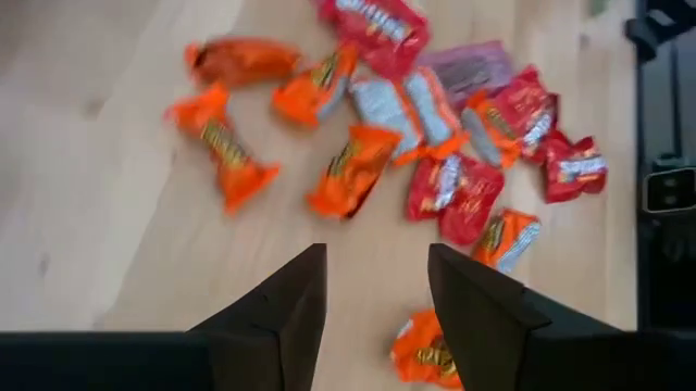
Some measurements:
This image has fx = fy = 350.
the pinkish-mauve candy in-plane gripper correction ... Right 10 centimetres and up 6 centimetres
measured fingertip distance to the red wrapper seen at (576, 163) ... 29 centimetres
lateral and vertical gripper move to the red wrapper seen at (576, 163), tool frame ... Right 19 centimetres and down 2 centimetres
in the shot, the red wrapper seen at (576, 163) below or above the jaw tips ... Above
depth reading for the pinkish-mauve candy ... 31 centimetres
